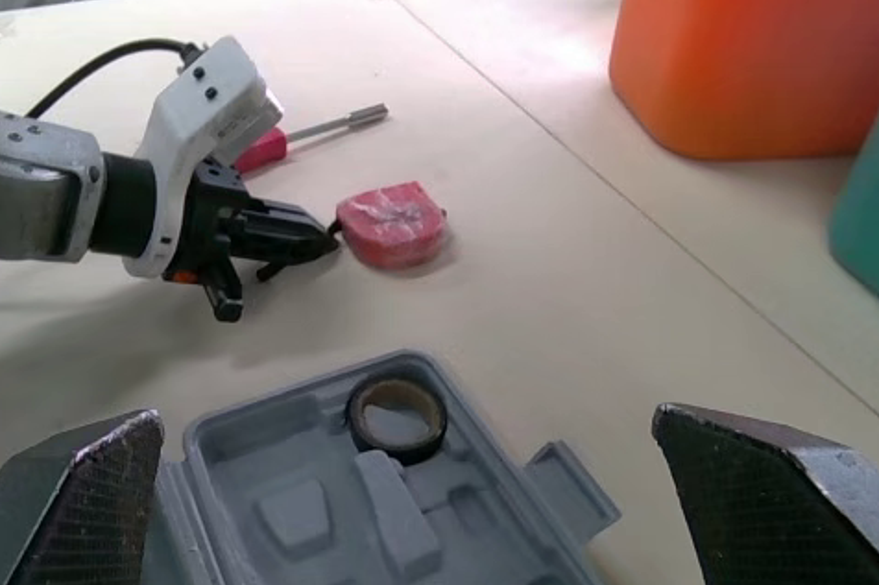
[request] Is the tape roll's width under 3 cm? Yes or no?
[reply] no
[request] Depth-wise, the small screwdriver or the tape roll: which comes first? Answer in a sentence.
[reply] It looks like the tape roll is nearer.
